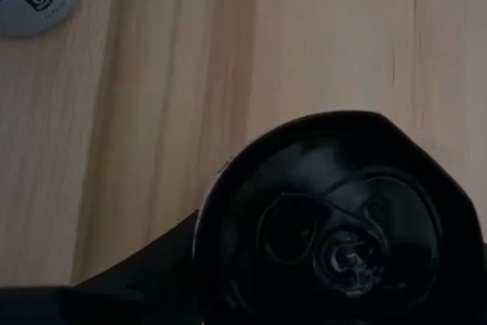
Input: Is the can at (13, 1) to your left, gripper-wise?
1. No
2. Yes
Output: 2
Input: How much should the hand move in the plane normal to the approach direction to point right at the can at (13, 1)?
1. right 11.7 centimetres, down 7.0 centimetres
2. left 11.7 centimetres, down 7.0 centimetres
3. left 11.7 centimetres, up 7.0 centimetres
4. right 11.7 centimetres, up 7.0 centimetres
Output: 3
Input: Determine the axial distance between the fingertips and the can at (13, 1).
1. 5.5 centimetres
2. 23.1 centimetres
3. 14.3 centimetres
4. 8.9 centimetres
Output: 1
